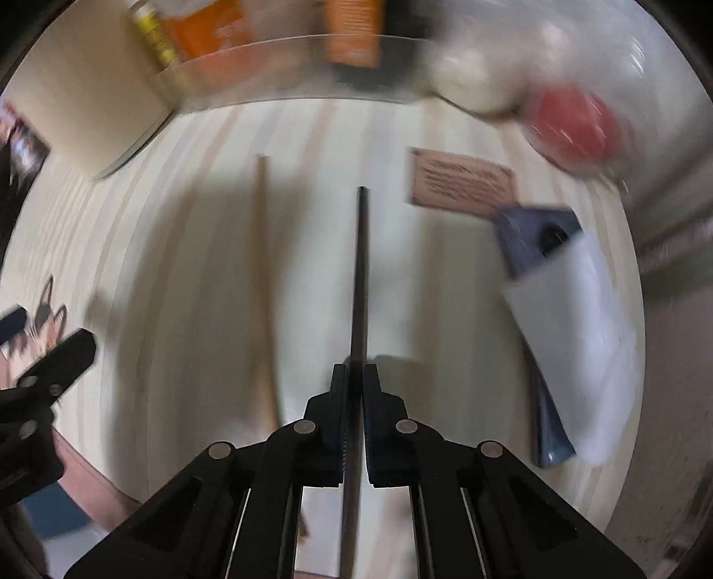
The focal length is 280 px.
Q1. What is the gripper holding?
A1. a thin dark stick

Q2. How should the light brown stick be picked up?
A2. Grip it gently around the middle, with the fingers on either side of its thin shaft.

Q3. Estimate the distance from the camera to the pale striped wooden tabletop at (x=178, y=267).
A3. 125 millimetres.

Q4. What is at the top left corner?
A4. a cream cylindrical container

Q5. how far away is the dark chopstick at (x=361, y=267) from the camera in this shot
A5. 121 millimetres.

Q6. What's the distance to point (x=551, y=418) from the camera position?
A6. 97 millimetres.

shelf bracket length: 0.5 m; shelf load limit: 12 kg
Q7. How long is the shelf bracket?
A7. 0.5 m

